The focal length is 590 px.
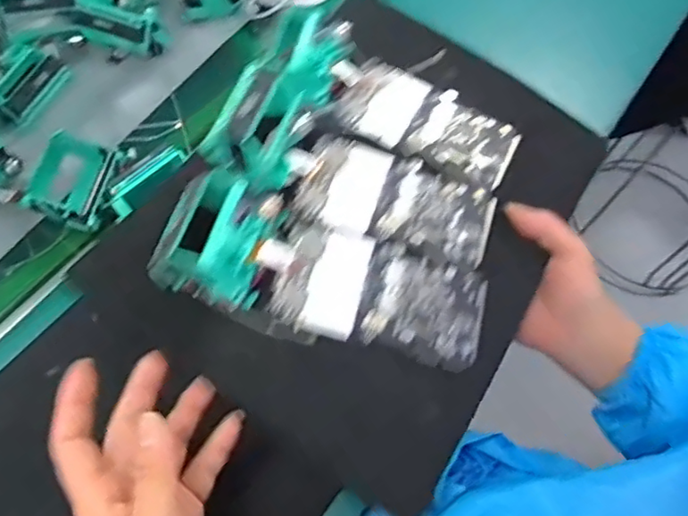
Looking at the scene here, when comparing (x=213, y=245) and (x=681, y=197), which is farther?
(x=681, y=197)

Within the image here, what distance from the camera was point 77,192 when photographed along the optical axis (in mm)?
494

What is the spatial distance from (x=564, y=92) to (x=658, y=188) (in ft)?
1.718

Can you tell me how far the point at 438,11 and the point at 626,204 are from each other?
0.715 meters

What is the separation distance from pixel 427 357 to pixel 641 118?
39.29 inches

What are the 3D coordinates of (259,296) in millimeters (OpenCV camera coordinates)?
(-51, 24, 357)

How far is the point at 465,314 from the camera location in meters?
0.377

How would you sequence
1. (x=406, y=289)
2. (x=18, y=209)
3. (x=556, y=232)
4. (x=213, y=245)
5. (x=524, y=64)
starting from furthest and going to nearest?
1. (x=524, y=64)
2. (x=18, y=209)
3. (x=556, y=232)
4. (x=406, y=289)
5. (x=213, y=245)

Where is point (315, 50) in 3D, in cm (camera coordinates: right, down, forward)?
(-2.1, -14.8, 42.2)

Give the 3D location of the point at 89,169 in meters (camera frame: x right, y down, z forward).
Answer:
(-0.220, -0.077, 0.504)

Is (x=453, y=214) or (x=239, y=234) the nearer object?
(x=239, y=234)

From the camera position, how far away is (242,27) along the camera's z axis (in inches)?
23.69

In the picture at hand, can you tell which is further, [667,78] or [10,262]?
[667,78]

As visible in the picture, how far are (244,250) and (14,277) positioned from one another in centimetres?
23.3

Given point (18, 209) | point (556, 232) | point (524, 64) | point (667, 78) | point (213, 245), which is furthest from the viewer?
point (524, 64)

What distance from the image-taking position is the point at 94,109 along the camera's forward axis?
536 mm

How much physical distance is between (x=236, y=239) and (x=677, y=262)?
4.860ft

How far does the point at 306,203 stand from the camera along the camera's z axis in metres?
0.397

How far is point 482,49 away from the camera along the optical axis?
1268 mm

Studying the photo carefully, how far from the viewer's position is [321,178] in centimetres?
40.4

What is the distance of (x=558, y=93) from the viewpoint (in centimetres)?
121.7

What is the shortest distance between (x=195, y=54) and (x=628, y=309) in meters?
1.556

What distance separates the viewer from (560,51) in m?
1.170
